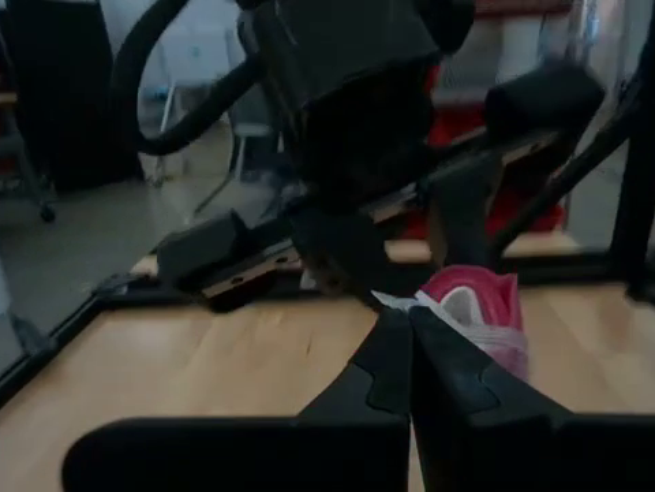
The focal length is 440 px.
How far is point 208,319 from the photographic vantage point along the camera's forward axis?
0.606 meters

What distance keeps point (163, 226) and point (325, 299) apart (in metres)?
3.213

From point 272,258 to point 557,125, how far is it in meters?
0.130

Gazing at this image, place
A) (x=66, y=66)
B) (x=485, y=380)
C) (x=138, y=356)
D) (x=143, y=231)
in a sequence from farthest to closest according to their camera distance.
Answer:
(x=66, y=66)
(x=143, y=231)
(x=138, y=356)
(x=485, y=380)

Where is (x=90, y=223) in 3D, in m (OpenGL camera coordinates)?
(-1.897, 0.180, -3.726)

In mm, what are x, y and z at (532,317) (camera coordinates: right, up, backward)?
(259, -91, -534)

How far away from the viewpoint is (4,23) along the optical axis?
3670 millimetres

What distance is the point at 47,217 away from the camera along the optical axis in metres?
3.817

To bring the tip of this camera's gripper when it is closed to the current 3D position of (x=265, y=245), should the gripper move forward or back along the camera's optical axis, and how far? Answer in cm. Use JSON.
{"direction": "forward", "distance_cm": 7.6}

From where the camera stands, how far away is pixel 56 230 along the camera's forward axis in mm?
3635

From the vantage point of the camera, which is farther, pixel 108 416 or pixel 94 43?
pixel 94 43

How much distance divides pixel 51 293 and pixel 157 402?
98.63 inches

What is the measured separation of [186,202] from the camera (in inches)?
161.10

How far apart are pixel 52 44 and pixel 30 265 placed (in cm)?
206.7

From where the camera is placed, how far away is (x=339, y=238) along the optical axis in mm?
173

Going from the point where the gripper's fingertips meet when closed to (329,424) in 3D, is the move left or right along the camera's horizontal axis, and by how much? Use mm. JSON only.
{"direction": "left", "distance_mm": 20}

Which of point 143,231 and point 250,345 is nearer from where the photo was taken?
point 250,345

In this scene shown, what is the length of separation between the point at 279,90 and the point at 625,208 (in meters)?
0.559

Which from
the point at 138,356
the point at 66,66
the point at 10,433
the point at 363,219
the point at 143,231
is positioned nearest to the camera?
the point at 363,219

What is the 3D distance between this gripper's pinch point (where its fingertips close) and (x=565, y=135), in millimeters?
126

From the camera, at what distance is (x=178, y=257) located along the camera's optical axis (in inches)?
7.49

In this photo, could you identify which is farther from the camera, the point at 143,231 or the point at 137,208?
the point at 137,208

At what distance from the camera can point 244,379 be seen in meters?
0.481

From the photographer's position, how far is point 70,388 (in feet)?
1.622

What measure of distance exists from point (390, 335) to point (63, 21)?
479.1cm

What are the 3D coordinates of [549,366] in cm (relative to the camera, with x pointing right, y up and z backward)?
(23.4, -12.8, -44.4)

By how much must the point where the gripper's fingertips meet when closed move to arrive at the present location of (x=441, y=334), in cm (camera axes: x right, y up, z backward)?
(0.2, 0.3, 2.3)
